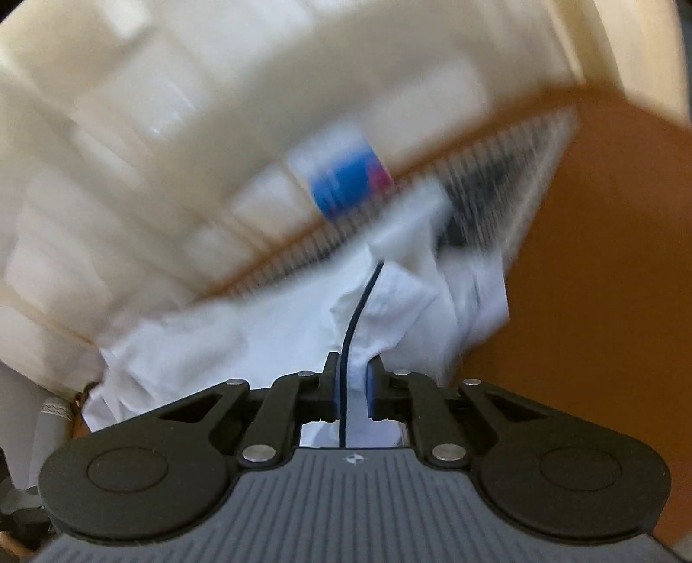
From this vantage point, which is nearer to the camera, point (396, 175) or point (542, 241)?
point (542, 241)

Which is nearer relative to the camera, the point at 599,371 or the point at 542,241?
the point at 599,371

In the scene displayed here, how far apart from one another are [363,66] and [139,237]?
1.809 feet

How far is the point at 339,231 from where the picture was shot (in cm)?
52.7

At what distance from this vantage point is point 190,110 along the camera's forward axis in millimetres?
434

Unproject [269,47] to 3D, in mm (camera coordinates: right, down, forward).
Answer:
(-126, -374, 393)

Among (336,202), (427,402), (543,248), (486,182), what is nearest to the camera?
(427,402)

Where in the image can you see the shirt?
(260, 338)

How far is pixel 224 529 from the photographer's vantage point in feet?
0.119

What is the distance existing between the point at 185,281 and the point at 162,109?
39.5cm

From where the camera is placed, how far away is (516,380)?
10.19 inches

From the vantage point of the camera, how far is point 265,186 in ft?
1.874

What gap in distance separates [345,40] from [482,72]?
259 millimetres

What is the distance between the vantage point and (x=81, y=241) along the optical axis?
0.534 metres

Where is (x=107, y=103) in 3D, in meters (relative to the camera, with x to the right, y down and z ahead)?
(-0.418, -0.316, 0.371)

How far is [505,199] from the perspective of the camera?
381 millimetres

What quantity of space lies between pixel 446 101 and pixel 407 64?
10.4 centimetres

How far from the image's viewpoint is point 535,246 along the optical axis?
0.328 metres

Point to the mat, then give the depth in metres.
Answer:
(498, 173), 0.417 metres
